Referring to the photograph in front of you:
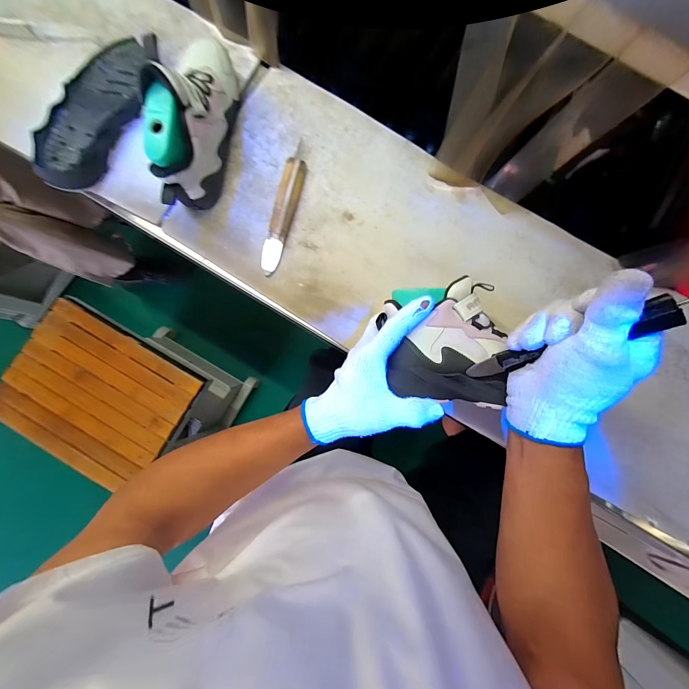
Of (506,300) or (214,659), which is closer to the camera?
(214,659)

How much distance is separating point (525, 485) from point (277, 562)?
26.0 centimetres

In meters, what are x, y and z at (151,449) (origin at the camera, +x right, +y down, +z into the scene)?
(-0.401, 0.218, 0.657)

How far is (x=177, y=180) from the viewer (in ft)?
1.187

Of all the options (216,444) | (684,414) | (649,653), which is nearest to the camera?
(216,444)

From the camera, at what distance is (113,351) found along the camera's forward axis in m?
0.675

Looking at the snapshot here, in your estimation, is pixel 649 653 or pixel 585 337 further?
pixel 649 653

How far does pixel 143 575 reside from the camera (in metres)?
0.246

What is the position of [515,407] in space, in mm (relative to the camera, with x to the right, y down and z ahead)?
(160, 59, 295)

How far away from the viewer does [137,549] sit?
0.262m

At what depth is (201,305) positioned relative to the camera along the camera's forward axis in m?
1.205

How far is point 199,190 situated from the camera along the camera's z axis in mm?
395

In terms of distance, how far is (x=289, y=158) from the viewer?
440mm

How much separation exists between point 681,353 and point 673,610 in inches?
33.92

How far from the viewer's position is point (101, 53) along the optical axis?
1.457 feet

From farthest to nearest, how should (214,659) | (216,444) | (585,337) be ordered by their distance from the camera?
(216,444)
(585,337)
(214,659)

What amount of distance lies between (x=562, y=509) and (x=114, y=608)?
347 mm

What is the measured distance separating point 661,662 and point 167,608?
82.0 centimetres

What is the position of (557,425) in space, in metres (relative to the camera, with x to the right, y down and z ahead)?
(0.177, 0.067, 0.262)

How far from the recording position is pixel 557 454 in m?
0.268

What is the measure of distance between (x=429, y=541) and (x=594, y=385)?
22.3 centimetres

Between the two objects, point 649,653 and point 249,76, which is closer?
point 249,76

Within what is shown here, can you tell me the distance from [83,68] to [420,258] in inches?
21.17
